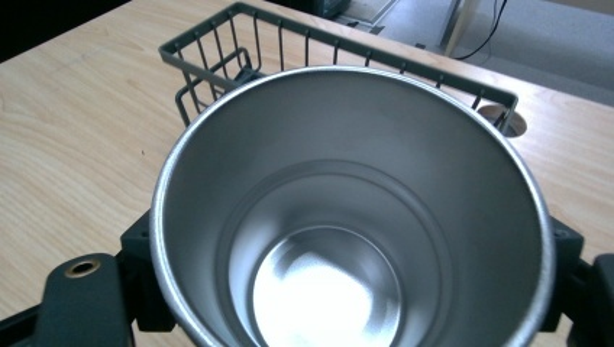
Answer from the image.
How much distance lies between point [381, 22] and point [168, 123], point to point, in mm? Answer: 1723
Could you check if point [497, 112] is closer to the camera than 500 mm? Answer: Yes.
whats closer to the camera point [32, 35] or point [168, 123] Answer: point [168, 123]
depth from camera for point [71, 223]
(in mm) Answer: 257
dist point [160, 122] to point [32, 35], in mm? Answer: 799
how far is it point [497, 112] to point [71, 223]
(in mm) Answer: 425
